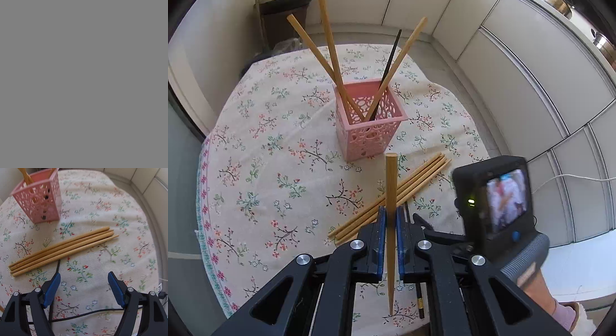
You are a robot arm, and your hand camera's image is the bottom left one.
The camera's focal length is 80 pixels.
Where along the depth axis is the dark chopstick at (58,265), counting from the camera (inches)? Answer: Maybe 5.5 in.
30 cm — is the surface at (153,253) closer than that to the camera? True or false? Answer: true
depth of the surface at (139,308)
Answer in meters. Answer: 0.121 m or so.
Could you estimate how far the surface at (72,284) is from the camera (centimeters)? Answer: It's about 13.2 cm away.
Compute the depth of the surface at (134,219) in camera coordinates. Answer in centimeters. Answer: The surface at (134,219) sits about 18.4 cm away.
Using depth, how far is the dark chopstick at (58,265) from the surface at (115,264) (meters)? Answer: Roughly 0.106 m.
